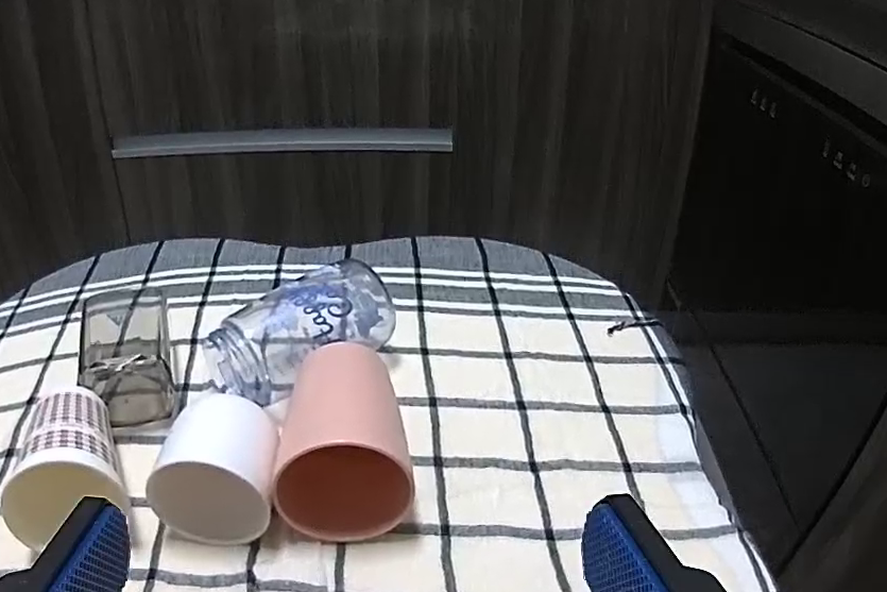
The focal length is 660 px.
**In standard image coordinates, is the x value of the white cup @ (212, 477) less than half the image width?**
Yes.

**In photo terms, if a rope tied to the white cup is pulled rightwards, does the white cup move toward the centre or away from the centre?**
Toward the centre.

